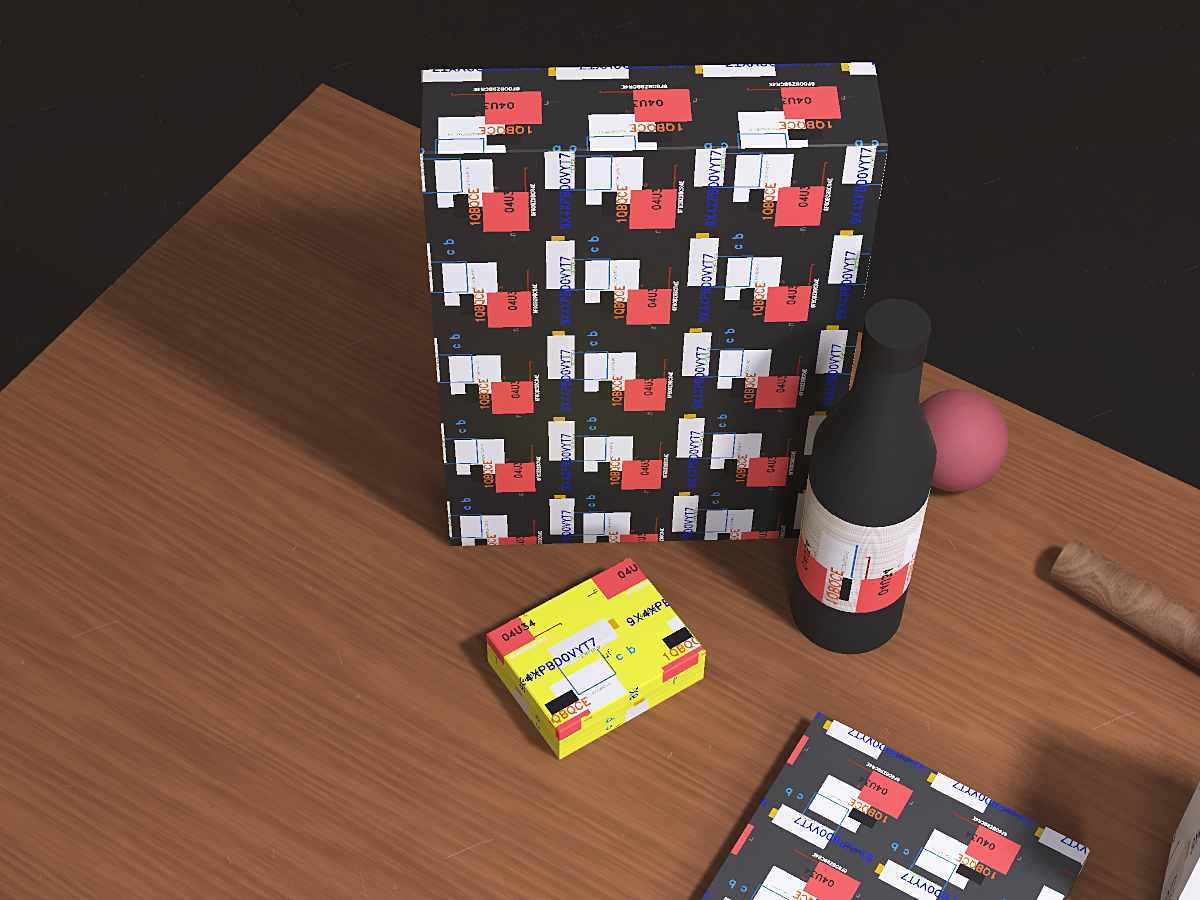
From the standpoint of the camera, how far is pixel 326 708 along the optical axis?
3.628ft

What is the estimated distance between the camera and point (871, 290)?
2.192 m

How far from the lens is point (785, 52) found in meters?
2.411

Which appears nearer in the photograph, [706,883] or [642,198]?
[642,198]

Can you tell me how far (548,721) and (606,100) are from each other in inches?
12.50

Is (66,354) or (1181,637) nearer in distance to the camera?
(1181,637)

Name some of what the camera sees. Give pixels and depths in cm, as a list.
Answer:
- bottle (867,491): 101.8 cm
- ball (965,439): 115.3 cm

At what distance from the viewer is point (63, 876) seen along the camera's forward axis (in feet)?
3.433

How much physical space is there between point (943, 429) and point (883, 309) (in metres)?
0.202

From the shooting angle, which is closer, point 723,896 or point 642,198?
point 642,198

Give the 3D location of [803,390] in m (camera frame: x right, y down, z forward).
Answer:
(0.102, -0.030, 1.072)

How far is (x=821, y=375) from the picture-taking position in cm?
106.4

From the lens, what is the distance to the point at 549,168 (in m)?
0.943

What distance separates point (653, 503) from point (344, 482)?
0.179 meters

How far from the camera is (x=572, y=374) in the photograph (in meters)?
1.056

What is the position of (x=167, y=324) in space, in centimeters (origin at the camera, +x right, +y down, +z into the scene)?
(-25.6, -7.4, 126.5)

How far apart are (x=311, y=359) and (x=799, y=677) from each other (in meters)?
0.348

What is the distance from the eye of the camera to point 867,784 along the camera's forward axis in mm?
1065
